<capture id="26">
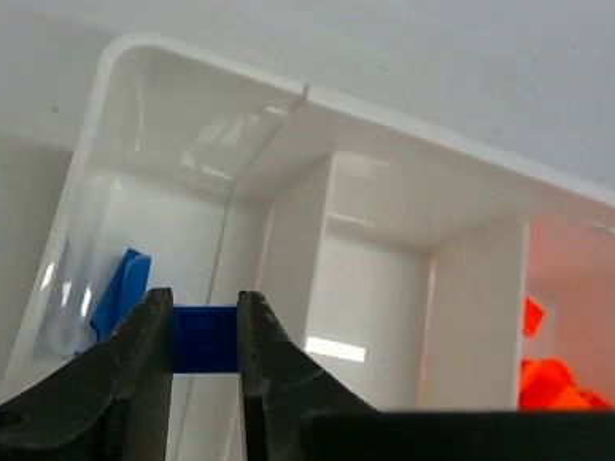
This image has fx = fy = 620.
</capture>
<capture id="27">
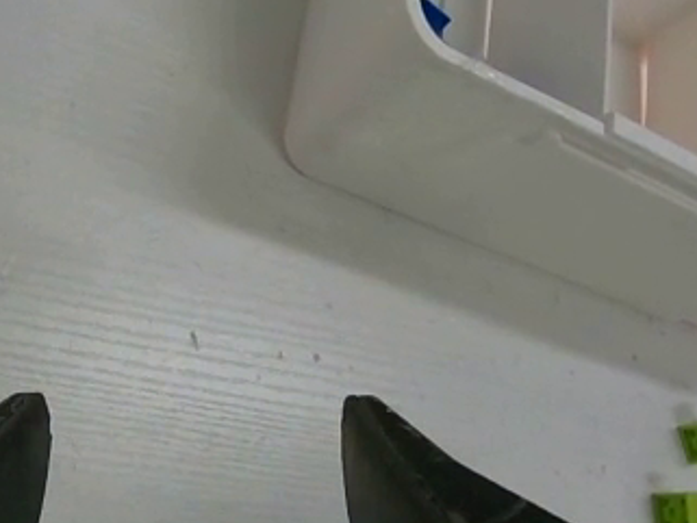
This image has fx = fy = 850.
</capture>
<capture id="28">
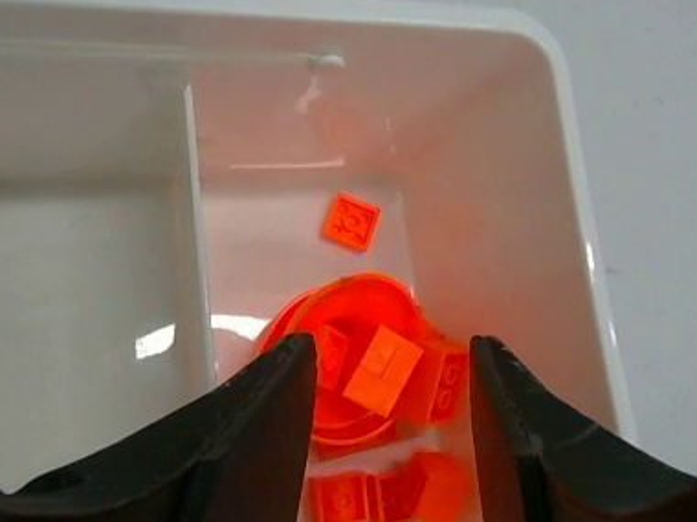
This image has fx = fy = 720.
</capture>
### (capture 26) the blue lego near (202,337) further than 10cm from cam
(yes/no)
yes

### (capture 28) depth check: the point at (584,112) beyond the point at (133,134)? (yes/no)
yes

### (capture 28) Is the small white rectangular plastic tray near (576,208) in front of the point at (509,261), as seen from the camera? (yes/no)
yes

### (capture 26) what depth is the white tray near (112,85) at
18.8cm

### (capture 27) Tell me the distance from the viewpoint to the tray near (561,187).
27.1cm

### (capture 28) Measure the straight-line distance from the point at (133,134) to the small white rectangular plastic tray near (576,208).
12.0cm

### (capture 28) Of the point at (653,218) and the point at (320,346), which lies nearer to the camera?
the point at (320,346)

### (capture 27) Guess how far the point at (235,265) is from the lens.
27.4cm

